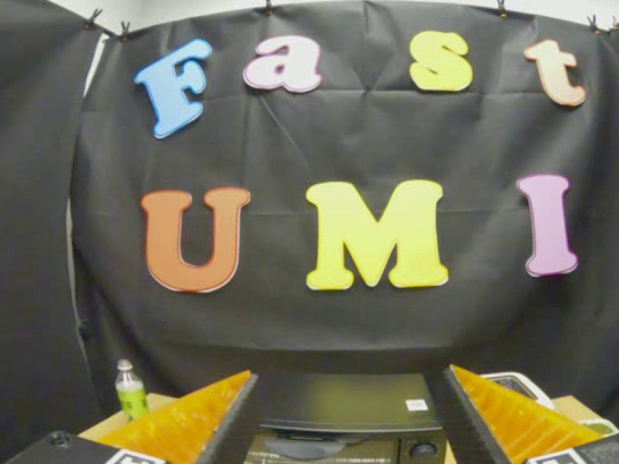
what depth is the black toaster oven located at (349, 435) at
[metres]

0.418 m

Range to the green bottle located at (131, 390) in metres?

0.601 m

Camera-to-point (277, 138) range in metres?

0.937 m

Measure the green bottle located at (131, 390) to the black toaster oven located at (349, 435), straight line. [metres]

0.454 m

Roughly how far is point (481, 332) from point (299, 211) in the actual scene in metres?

0.565 m

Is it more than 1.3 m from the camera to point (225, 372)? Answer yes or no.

no

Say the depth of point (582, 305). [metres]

0.757 m

